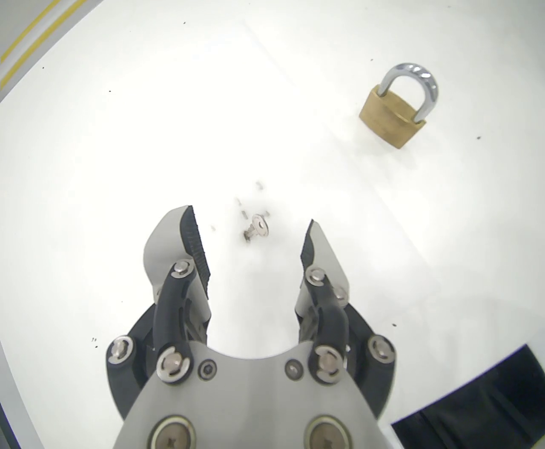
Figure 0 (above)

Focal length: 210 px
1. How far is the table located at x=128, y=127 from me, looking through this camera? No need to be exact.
221 millimetres.
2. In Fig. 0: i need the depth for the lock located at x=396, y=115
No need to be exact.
Approximately 146 millimetres.
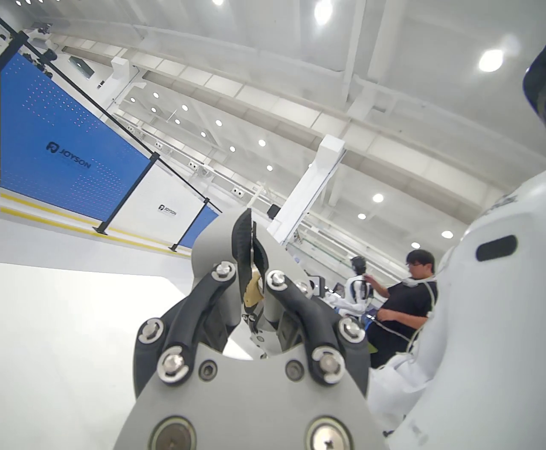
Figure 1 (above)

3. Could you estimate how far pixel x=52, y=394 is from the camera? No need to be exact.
Looks like 232 millimetres.
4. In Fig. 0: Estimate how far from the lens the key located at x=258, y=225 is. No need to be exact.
Roughly 180 millimetres from the viewpoint.
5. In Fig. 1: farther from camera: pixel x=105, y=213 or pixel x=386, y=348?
Pixel x=105, y=213 is more distant.
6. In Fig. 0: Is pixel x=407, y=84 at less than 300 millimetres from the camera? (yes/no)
Yes.
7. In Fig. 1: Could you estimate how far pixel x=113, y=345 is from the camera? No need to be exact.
About 375 millimetres from the camera.
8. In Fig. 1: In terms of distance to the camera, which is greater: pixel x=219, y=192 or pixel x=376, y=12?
Pixel x=219, y=192 is more distant.
